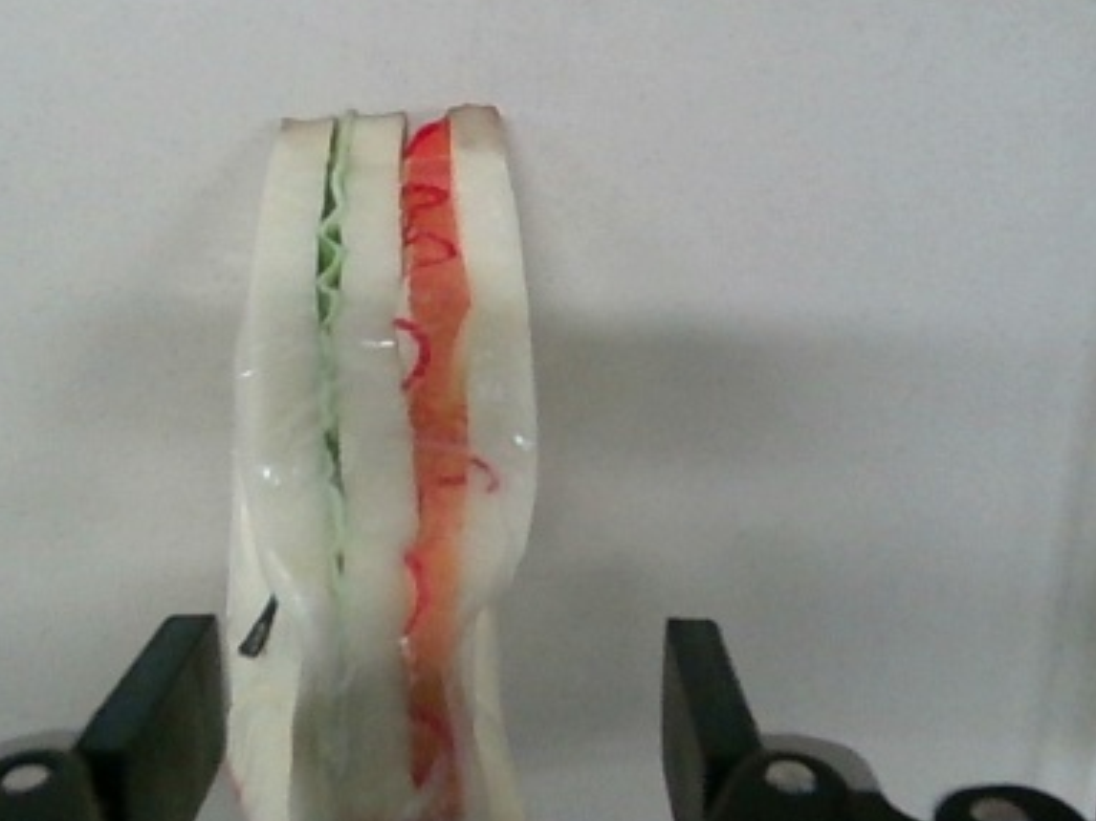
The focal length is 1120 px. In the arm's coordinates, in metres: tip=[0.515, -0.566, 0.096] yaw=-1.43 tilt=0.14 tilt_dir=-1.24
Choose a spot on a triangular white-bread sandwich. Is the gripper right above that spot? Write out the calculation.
Triangular white-bread sandwich: at (385, 363)
Going straight down, the gripper lands at: (446, 656)
Gap right in the image ≈ -0.008 m
Gap up in the image ≈ 0.038 m
Image right, in the arm's axes = (cos(yaw), sin(yaw)) = (cos(-1.43), sin(-1.43)) = (0.140, -0.990)
Image up, in the arm's axes = (-sin(yaw), cos(yaw)) = (0.990, 0.140)
Move = gap right × image right + gap up × image up = -0.008 × (0.140, -0.990) + 0.038 × (0.990, 0.140) = (0.036, 0.013) m
New position = tip + move = (0.515, -0.566) + (0.036, 0.013) = (0.551, -0.553) m
Length of the move = √(0.036² + 0.013²) = 0.038 m
Lined up (within 0.02 m)? 0.038 ≥ 0.02, so no
